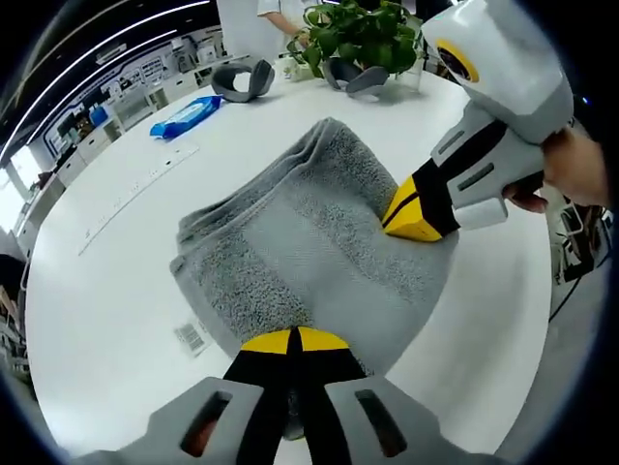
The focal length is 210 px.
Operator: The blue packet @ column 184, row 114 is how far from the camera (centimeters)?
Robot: 35.1 cm.
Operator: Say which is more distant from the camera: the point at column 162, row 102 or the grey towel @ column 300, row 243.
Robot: The point at column 162, row 102.
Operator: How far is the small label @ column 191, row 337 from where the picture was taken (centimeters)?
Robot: 12.9 cm.
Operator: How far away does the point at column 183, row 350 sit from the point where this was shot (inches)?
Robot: 4.8 in.
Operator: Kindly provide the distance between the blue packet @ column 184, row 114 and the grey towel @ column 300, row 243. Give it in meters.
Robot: 0.444 m.
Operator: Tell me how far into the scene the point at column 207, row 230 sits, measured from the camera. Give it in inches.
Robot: 5.6 in.
